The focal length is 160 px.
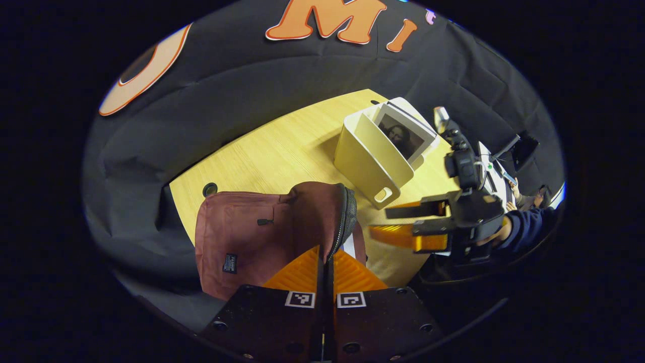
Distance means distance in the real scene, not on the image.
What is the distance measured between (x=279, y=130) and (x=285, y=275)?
1.814 feet

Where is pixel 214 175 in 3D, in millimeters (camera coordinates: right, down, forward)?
(-333, -40, 423)

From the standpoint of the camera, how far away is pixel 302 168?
18.88 inches

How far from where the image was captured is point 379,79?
0.60 metres

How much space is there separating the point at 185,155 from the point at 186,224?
230 millimetres

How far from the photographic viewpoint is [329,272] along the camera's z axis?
0.312 ft

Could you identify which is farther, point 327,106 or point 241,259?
point 327,106

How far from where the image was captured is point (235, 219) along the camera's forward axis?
30.6 cm

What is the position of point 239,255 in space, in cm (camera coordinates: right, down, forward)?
(-17.3, 16.7, 28.1)

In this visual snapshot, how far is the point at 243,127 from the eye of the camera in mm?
451

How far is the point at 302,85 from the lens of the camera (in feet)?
1.42

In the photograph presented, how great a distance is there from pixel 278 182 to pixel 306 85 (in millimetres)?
375

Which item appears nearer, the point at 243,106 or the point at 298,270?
the point at 298,270

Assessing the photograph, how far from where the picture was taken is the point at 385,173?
344 mm

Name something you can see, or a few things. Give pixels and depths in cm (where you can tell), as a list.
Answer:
- cream bookshelf [370,161]: 35.5 cm
- maroon schoolbag [242,237]: 29.9 cm
- portrait cover [402,136]: 37.5 cm
- pale wooden worktop [272,152]: 49.2 cm
- dark blue sleeve [526,230]

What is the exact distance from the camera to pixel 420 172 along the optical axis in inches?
21.67

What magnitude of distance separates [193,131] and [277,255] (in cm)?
40.8

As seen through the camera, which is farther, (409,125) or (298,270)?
(409,125)
